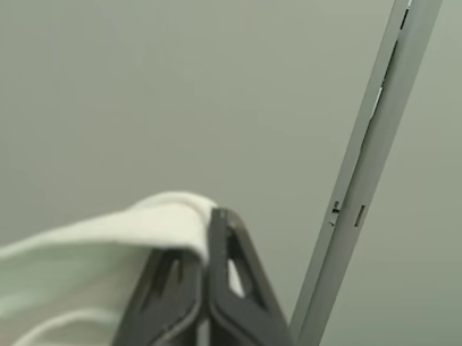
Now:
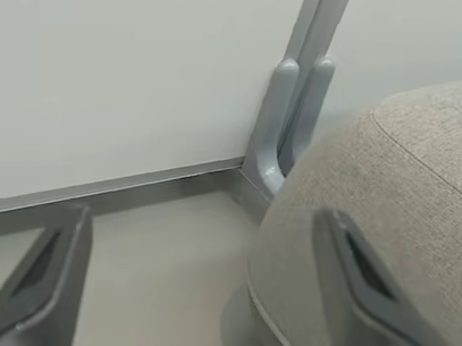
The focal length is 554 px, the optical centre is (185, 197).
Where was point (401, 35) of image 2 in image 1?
[383, 334]
